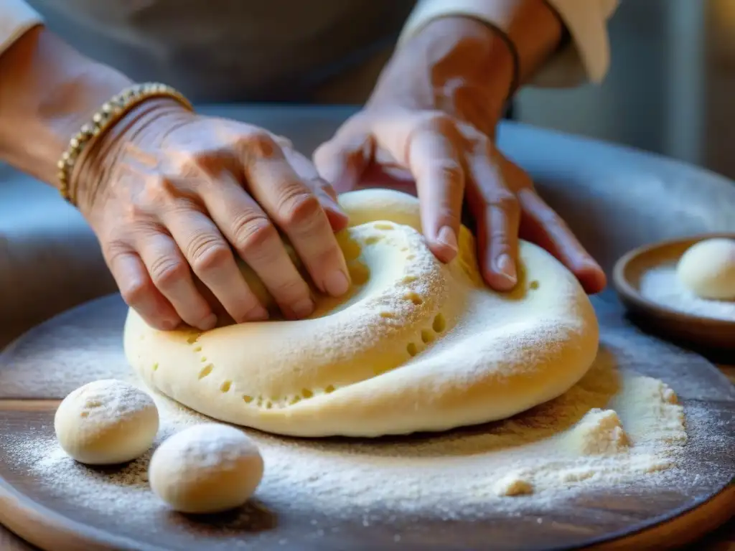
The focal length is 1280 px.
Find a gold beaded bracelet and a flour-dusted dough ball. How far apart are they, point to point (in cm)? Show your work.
Gold beaded bracelet: pixel (106, 122), depth: about 74.7 cm
Flour-dusted dough ball: pixel (206, 468), depth: about 55.8 cm
Difference across the image: about 19.3 cm
Depth difference = 74.7 - 55.8 = 18.9 cm
Distance = sqrt(difference across the image^2 + depth difference^2) = sqrt(19.3^2 + 18.9^2) = 27.0 cm
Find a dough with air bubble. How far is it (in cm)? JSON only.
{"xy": [385, 340], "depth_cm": 63.7}
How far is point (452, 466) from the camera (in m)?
0.604
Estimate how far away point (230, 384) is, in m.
0.637
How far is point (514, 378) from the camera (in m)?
0.627
